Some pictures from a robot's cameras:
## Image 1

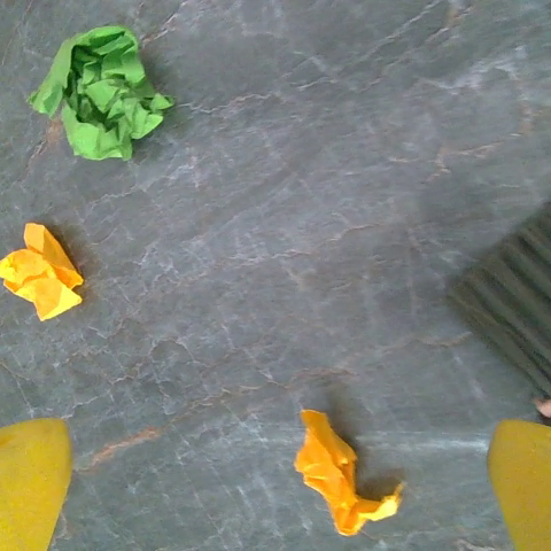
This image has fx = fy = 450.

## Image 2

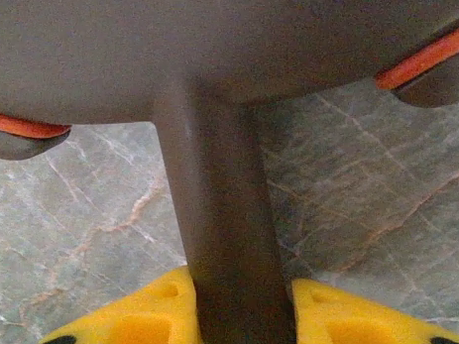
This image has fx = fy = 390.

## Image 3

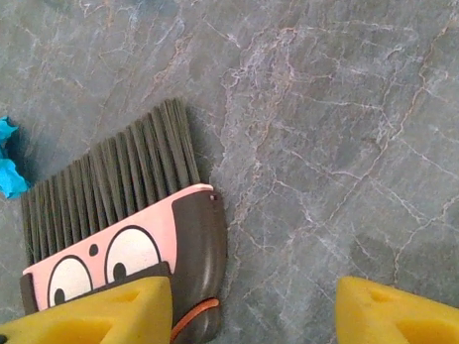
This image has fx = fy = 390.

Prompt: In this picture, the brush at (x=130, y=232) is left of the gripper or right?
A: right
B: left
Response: B

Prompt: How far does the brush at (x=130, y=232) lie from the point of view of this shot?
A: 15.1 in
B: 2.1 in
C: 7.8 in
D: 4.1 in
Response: C

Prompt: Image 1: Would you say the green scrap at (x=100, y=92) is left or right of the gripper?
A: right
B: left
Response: B

